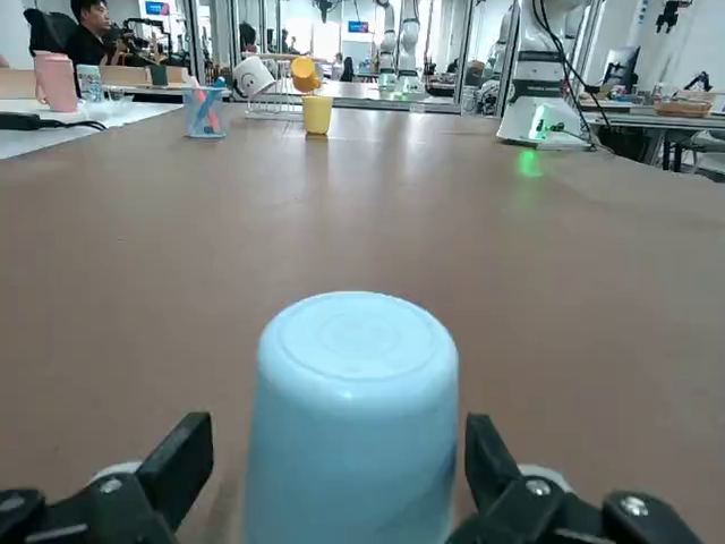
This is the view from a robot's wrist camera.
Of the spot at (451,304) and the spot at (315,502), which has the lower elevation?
The spot at (451,304) is lower.

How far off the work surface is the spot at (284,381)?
It's 7.7 centimeters up.

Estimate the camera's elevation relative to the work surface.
The camera is at 15.2 centimeters.

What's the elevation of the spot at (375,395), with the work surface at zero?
It's 7.8 centimeters up.

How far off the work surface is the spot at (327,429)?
Its height is 6.9 centimeters.

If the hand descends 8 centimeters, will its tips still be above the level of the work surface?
no

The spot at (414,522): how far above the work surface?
It's 3.8 centimeters up.

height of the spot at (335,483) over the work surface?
Its height is 5.4 centimeters.

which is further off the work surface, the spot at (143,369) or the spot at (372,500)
It's the spot at (372,500).

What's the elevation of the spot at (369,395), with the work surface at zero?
It's 7.8 centimeters up.

